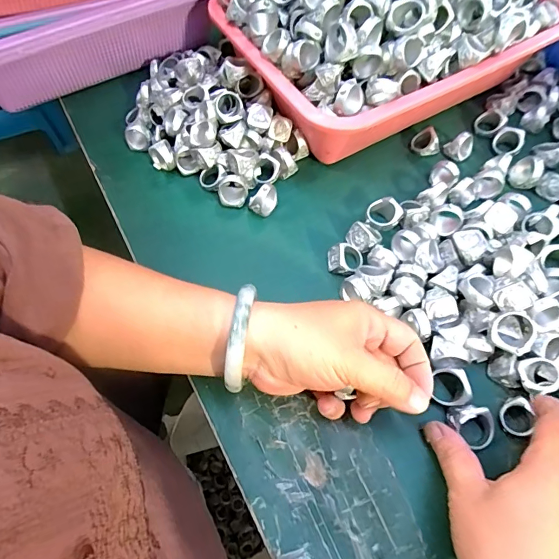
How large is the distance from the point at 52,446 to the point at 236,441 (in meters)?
0.131

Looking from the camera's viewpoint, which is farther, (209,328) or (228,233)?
(228,233)

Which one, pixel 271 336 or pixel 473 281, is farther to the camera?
pixel 473 281

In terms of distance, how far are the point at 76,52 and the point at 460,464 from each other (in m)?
0.457

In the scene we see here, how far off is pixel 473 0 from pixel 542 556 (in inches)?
15.34

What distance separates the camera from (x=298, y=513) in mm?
277

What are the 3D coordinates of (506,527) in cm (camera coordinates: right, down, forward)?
(11.0, 12.1, 22.5)

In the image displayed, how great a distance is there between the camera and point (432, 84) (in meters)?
0.352

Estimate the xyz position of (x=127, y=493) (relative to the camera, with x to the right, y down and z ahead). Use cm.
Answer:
(-8.0, 11.1, 21.9)

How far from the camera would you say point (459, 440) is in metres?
0.281

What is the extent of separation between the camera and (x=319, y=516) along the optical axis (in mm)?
277

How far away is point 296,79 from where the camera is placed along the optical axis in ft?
1.202

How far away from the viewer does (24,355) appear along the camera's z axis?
0.212 metres

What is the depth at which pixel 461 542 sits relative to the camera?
0.231 metres

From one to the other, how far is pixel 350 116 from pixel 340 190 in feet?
0.254

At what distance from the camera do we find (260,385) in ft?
0.878

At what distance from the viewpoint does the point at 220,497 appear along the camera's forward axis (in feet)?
2.707

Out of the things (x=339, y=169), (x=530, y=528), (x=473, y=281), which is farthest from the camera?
(x=339, y=169)

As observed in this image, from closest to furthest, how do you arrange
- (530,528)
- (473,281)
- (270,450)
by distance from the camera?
1. (530,528)
2. (270,450)
3. (473,281)

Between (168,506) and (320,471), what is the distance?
0.128 metres

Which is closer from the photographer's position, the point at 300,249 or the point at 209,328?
the point at 209,328

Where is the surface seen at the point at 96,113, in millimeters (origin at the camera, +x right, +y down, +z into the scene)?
(-200, -180, 437)

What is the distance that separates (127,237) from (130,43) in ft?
0.675
